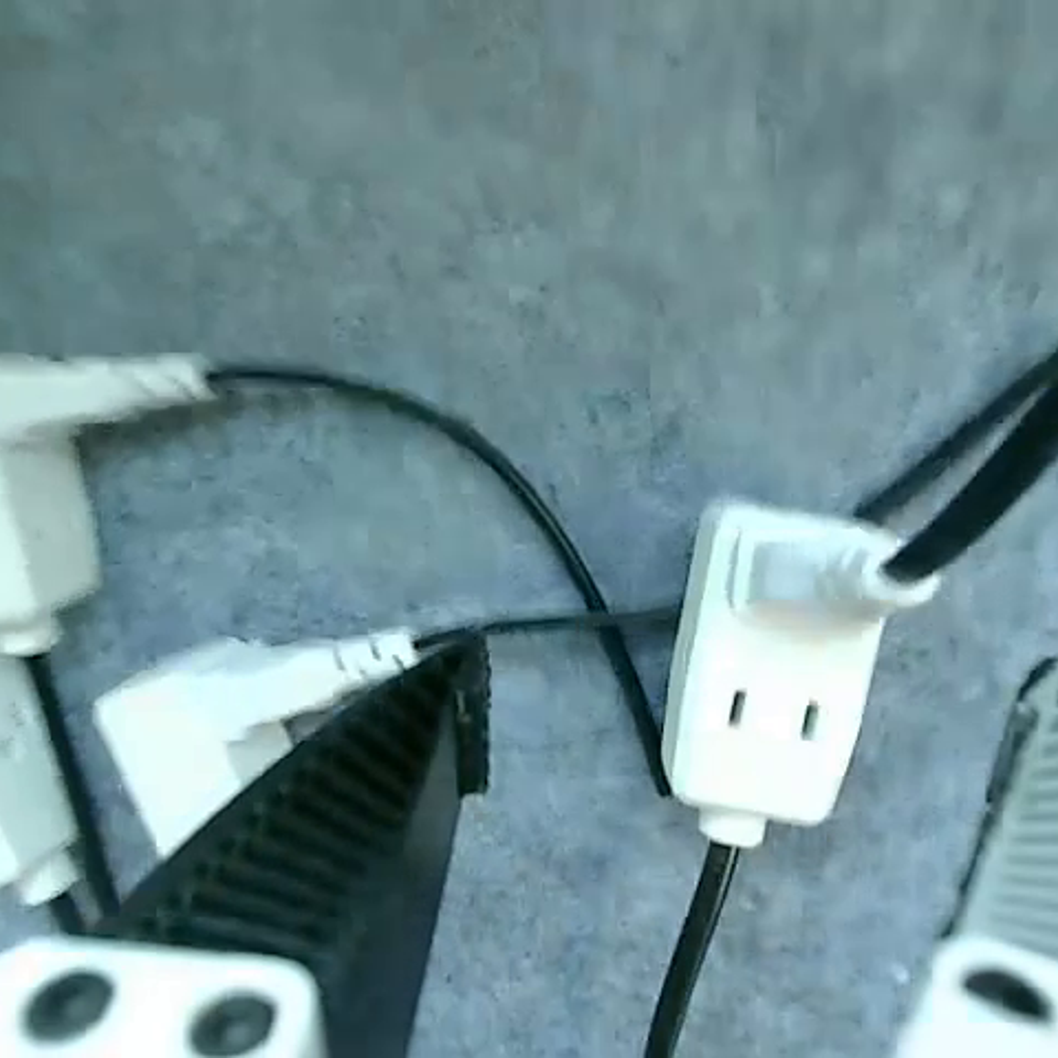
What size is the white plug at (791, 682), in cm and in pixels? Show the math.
True size ~ 5.6 cm
Opposite edges: (761, 837), (825, 515)
Size in the image = sqrt((825 - 761)**2 + (837 - 515)**2) = 328 px
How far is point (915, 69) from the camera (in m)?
0.159
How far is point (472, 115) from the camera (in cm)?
17.4
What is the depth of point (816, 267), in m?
0.169
